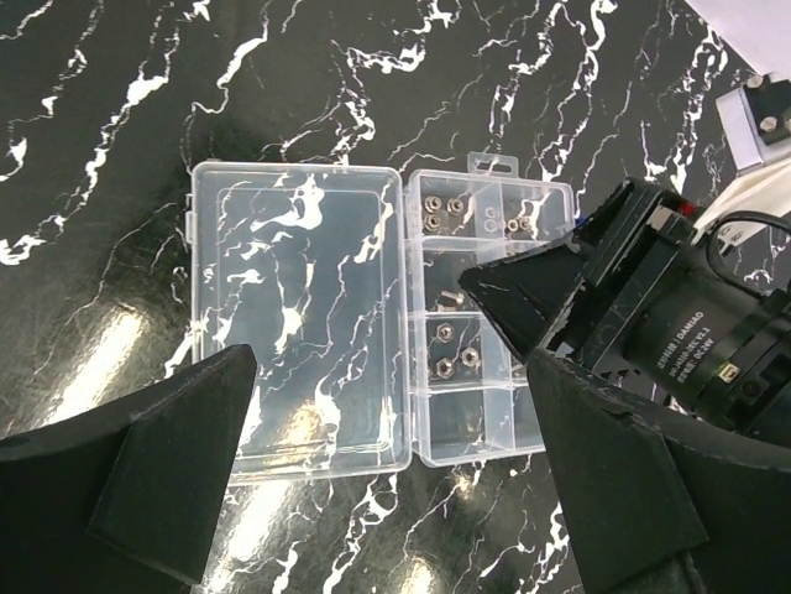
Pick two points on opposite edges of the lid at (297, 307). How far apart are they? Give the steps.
Physical span ≈ 21.0 cm
Edge pixels: (292, 164), (303, 477)
Span in the image = √((303 - 292)² + (477 - 164)²) = 313 px
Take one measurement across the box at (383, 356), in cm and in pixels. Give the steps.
Physical span ≈ 21.3 cm
Edge pixels: (377, 167), (387, 471)
Span in the image = √((387 - 377)² + (471 - 167)²) = 304 px
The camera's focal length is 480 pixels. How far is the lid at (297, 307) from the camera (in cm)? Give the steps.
Distance from the camera = focal length × physical span / span in the image = 480 × 21.0 / 313 = 32.2 cm
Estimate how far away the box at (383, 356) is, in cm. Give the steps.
Distance from the camera = focal length × physical span / span in the image = 480 × 21.3 / 304 = 33.6 cm
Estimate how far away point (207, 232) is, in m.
0.31
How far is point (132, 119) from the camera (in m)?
0.30
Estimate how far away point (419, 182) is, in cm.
32.2
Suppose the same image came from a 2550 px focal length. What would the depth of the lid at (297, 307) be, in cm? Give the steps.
Distance from the camera = focal length × physical span / span in the image = 2550 × 21.0 / 313 = 171.1 cm
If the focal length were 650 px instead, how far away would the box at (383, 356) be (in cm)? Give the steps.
Distance from the camera = focal length × physical span / span in the image = 650 × 21.3 / 304 = 45.5 cm
